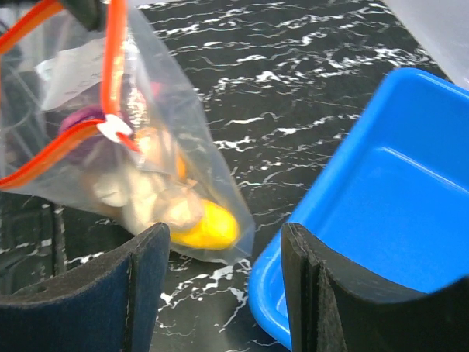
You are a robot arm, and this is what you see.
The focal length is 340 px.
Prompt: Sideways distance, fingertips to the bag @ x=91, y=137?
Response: That's 7.8cm to the left.

